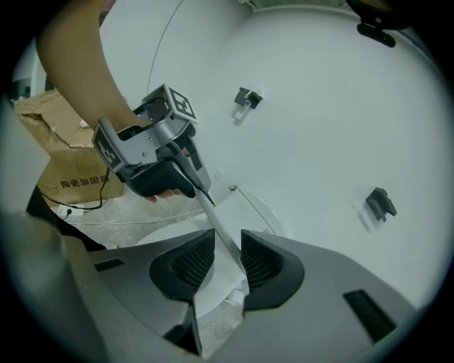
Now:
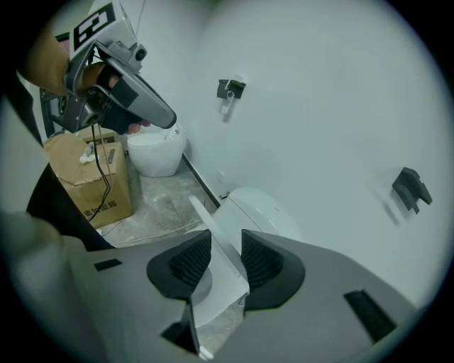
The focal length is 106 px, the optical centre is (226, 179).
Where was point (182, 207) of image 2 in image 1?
[174, 197]
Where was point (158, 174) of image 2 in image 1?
hidden
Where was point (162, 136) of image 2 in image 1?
hidden
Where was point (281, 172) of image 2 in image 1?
[279, 178]
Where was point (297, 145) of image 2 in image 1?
[295, 158]
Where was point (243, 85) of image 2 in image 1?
[260, 98]
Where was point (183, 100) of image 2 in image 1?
[194, 94]
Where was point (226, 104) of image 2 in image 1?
[241, 111]
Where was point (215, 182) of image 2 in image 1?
[211, 178]
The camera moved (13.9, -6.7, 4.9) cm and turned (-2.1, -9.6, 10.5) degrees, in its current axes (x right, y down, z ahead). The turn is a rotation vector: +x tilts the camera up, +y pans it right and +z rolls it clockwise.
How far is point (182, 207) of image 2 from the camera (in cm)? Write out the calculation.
Match in image 1: (174, 197)
Lens distortion: small
With the camera's turn undone = (174, 197) rotated by (2.1, 9.6, -10.5) degrees = (198, 199)
Parallax in x = 198 - 182 = 16 px
Pixels from centre = 198 - 226 = -28 px
Depth = (focal length * move right - pixels from centre * move ahead) / parallax = (106 * 13.9 - (-28) * 4.9) / 16 = (1473.4 - (-137.2)) / 16 = 1610.6 / 16 = 100.7 cm
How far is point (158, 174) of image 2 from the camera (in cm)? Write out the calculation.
Match in image 1: hidden, so can't triangulate
Estimated depth: about 114.6 cm
